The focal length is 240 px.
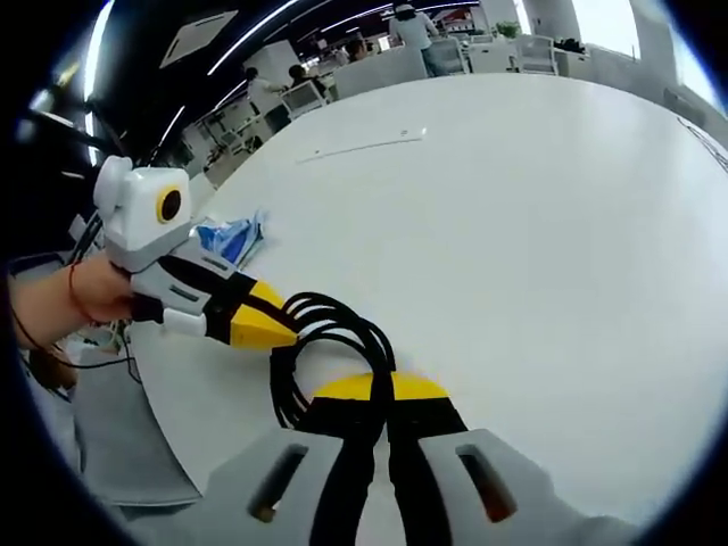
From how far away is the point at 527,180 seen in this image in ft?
0.692

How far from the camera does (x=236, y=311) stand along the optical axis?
0.137m

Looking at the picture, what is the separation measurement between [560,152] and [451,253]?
0.228 metres

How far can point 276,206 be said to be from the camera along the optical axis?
1.227ft

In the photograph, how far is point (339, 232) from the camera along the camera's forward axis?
0.263m

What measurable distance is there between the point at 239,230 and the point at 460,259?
0.317 m

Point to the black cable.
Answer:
(324, 341)

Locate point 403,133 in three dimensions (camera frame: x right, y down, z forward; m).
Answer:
(0.049, -0.236, 0.378)

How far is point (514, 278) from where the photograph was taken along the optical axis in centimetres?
15.8

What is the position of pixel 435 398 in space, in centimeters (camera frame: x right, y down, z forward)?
(2.3, 5.0, 8.0)

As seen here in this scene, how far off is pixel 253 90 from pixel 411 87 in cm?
332.2

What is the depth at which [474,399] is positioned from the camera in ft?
0.397

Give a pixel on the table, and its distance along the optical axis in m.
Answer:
(545, 229), 0.170 m

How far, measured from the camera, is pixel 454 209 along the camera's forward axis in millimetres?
222

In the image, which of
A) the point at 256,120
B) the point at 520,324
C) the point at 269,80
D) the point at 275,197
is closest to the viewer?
the point at 520,324

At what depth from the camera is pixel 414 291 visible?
7.26 inches

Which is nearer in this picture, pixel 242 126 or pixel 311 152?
pixel 311 152

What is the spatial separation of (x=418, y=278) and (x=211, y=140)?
19.619 feet

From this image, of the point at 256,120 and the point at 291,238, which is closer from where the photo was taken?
the point at 291,238

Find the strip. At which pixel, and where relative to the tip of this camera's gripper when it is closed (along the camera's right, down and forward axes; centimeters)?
(358, 146), offset (-4.2, -27.9, 27.8)
